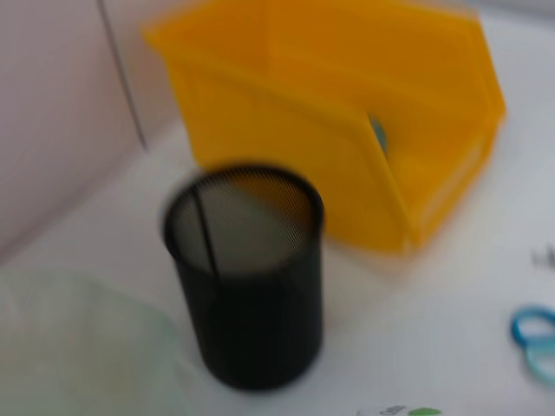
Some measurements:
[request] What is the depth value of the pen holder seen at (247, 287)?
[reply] The pen holder seen at (247, 287) lies at roughly 24.6 cm from the camera.
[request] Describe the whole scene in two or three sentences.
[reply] A blurry view shows a white surface with a black mesh cup standing in front of a yellow-orange plastic bin. Part of a pair of blue loops, like scissor handles, shows at the right edge, and something pale and translucent lies at the lower left. A pale pinkish surface with a thin dark line is at the upper left.
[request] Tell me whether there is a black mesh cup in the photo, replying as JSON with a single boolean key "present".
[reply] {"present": true}
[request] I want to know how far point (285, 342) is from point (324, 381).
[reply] As the crow flies, point (285, 342) to point (324, 381) is 3.6 cm.
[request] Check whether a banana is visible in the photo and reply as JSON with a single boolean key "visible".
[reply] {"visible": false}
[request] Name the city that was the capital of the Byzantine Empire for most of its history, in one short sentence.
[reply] Constantinople was the capital of the Byzantine Empire for most of its history.
